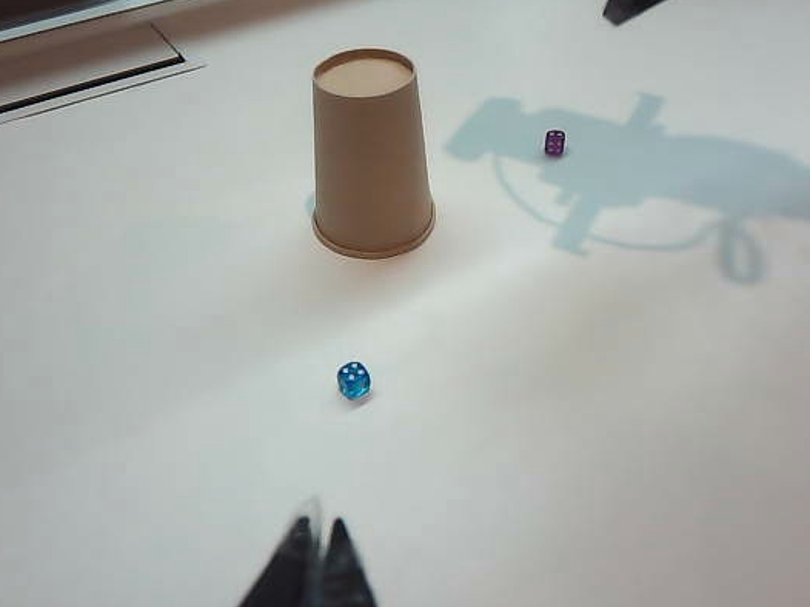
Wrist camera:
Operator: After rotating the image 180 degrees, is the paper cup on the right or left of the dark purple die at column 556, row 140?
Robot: Right.
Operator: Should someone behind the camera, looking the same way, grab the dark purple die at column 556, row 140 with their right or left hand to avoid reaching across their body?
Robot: Right.
